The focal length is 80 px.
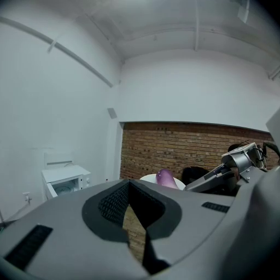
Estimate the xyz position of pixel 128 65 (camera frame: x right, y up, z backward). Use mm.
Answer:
(-212, 1717, -1494)

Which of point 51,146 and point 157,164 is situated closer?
point 51,146

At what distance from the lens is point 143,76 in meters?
1.38

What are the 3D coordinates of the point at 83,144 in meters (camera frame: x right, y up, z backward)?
(-0.782, -0.067, -0.984)

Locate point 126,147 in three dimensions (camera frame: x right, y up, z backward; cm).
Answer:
(-27.7, -14.9, -162.7)

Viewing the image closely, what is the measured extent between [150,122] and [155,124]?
0.333 ft

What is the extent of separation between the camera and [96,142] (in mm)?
1215

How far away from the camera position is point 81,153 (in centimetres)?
96.2

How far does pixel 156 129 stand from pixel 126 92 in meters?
0.92

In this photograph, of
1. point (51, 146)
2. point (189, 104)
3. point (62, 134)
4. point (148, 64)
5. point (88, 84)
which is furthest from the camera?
point (148, 64)

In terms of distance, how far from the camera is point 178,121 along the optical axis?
4.007ft

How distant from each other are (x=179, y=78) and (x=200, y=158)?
1401 millimetres

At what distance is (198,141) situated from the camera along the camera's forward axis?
4.102ft

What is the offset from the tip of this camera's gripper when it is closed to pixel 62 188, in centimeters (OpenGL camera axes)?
(-79.2, -46.8, -45.7)

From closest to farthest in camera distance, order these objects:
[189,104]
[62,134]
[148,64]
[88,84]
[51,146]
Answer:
[51,146]
[62,134]
[88,84]
[189,104]
[148,64]

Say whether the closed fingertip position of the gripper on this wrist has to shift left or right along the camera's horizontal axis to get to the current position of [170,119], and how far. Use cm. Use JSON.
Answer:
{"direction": "right", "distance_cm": 48.0}

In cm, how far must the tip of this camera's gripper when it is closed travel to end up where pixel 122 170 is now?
166.1

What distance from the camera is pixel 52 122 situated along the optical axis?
57.5 cm

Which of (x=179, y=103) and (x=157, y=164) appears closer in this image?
(x=179, y=103)

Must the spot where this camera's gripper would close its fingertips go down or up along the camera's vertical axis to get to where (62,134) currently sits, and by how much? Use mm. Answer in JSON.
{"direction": "up", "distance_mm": 118}

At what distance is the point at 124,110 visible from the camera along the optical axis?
1.47 meters

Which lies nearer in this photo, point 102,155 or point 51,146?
point 51,146

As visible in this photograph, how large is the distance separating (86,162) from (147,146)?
3.453ft

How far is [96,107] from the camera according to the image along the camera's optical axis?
1148mm

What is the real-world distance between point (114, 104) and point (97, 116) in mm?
386

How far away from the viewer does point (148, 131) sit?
4.933 ft

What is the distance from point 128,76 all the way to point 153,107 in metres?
0.93
